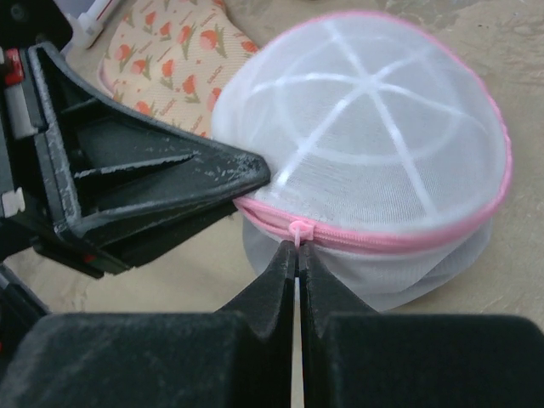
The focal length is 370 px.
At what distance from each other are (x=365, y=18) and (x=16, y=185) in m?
0.182

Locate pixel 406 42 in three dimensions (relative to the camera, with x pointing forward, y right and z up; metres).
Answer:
(0.185, 0.069, 0.083)

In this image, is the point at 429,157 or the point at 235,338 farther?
the point at 429,157

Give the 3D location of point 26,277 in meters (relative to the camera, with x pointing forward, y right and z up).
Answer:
(0.477, -0.303, -0.091)

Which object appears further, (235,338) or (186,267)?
(186,267)

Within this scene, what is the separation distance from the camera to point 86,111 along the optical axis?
0.566 ft

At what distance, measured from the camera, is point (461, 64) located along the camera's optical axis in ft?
0.611

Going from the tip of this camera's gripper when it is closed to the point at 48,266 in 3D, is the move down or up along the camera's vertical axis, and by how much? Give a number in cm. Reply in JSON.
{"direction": "down", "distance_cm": 5.8}

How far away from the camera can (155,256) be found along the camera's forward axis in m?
0.186

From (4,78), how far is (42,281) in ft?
1.180

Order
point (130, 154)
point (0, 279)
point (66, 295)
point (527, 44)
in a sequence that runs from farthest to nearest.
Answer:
point (0, 279), point (66, 295), point (527, 44), point (130, 154)

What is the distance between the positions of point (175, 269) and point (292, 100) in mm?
239

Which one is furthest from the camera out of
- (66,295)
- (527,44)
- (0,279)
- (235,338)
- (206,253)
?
(0,279)

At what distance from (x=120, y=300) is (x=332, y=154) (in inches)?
12.23

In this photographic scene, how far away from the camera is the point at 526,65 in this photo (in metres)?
0.258

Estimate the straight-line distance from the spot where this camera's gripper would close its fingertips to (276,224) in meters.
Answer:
0.013

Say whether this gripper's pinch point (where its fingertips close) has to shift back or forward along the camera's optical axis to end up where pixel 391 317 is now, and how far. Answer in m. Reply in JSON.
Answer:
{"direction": "back", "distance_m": 0.116}

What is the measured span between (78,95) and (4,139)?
0.042 meters

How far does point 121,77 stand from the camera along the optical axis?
0.448 metres

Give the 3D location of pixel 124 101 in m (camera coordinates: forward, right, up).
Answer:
(0.425, -0.163, 0.114)

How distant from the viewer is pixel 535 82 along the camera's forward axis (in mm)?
251

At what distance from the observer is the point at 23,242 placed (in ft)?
0.559

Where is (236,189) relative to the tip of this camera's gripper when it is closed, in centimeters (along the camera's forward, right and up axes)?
(1.2, -2.5, 2.4)

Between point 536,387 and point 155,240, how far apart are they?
0.165m

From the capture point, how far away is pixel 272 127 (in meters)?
0.171

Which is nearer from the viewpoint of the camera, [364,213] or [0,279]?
[364,213]

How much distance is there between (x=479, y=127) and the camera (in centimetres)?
16.5
